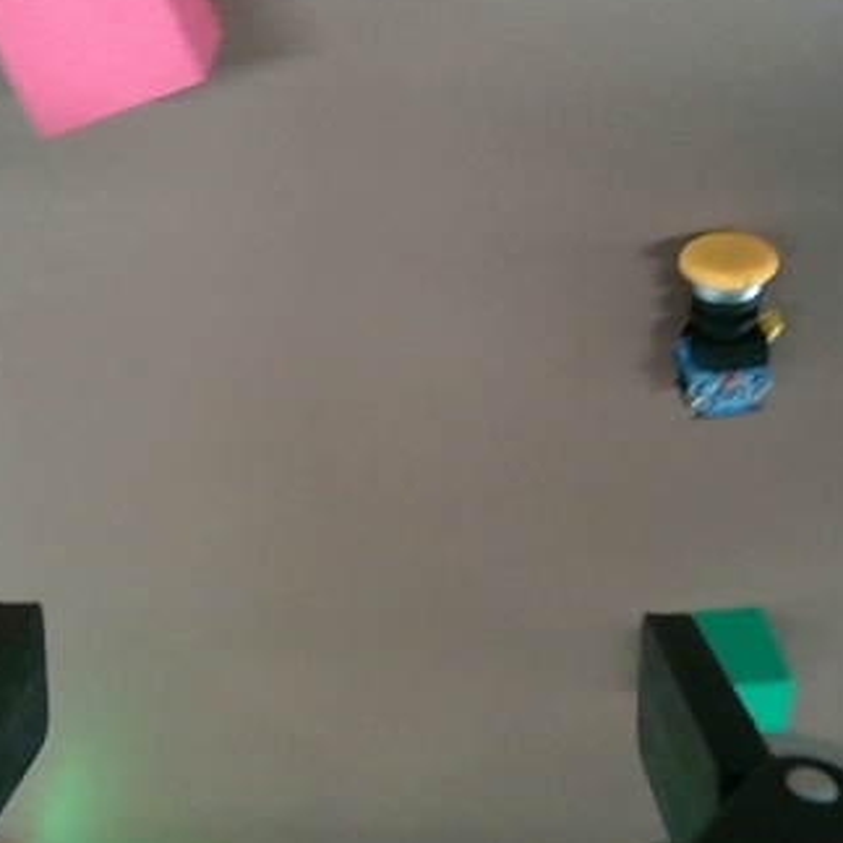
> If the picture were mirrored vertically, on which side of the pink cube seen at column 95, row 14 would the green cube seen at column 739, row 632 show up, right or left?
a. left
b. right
b. right
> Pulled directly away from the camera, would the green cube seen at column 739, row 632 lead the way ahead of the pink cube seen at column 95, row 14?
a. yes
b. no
a. yes
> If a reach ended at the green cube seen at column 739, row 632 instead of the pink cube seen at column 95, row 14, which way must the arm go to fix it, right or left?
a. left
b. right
a. left
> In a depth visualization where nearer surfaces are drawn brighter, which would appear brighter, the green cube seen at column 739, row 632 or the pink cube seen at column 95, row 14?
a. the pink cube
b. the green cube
a. the pink cube
